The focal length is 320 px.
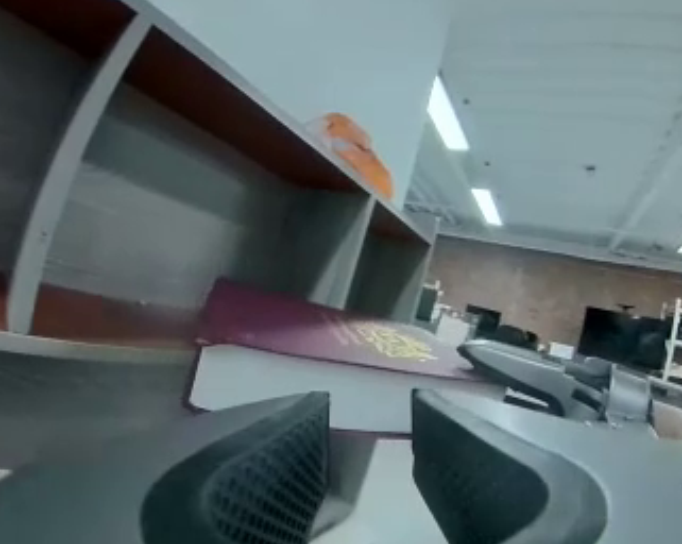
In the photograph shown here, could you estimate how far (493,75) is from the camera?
2010mm

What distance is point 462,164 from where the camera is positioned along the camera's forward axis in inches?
139.18

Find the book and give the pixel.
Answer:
[332,330]

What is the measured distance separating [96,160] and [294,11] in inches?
13.25

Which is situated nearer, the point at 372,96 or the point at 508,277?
the point at 372,96

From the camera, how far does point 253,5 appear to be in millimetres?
324

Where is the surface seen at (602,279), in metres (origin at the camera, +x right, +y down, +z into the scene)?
(3.809, 0.212, 3.849)

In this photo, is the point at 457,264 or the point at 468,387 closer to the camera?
the point at 468,387

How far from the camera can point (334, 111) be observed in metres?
0.495

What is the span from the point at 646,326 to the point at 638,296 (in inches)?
18.43

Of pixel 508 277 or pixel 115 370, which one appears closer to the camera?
pixel 115 370

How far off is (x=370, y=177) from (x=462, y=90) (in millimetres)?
2543

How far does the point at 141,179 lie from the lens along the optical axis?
298 mm

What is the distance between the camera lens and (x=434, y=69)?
2.539ft

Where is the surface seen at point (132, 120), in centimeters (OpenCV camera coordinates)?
(-21.1, -14.4, 27.1)

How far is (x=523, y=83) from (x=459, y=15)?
0.787 meters

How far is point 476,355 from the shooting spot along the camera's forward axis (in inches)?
9.04

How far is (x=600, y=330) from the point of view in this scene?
369.1cm
